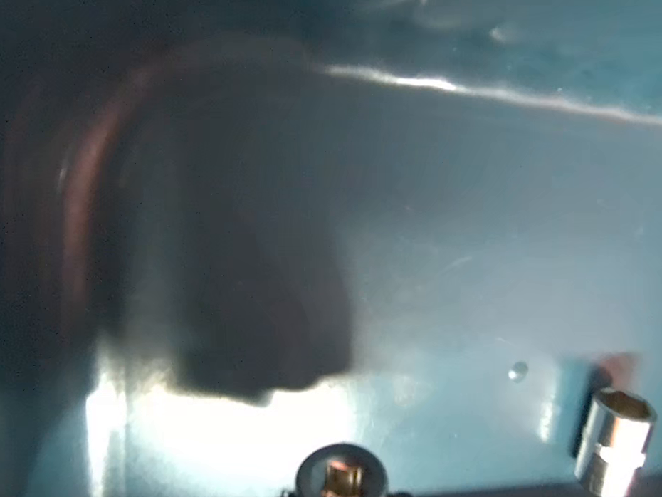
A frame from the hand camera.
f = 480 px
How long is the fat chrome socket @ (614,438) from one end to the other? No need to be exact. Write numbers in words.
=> three centimetres
